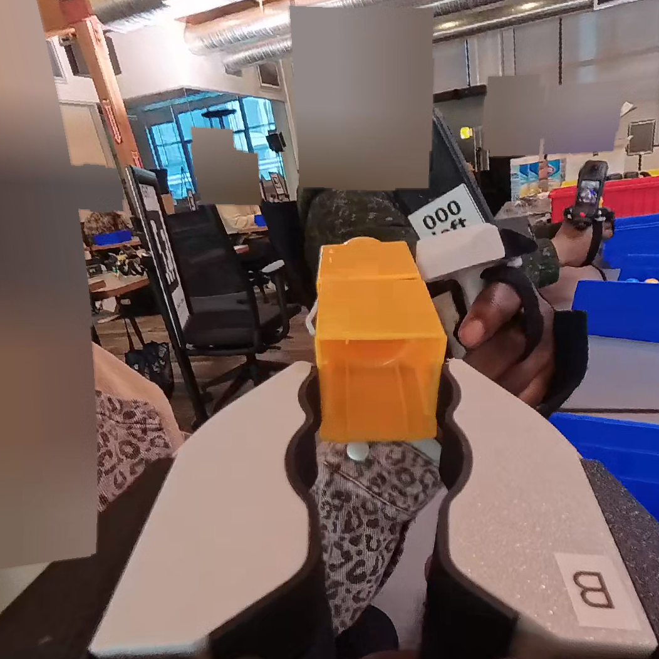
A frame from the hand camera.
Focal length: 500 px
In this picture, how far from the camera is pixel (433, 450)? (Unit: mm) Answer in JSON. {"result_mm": 295}
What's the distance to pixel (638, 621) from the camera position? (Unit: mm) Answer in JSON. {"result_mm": 57}
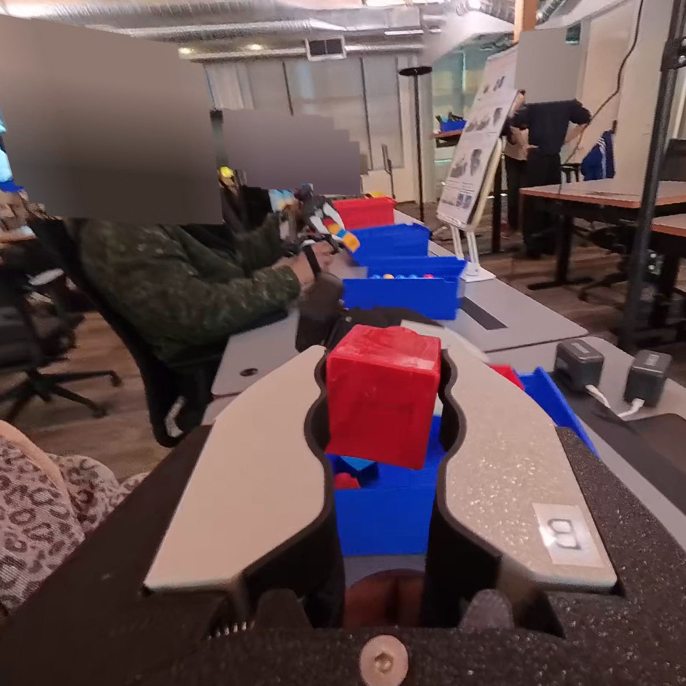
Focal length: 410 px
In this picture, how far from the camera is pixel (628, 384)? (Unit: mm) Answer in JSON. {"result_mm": 564}
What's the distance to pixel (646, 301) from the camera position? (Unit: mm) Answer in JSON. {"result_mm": 2697}
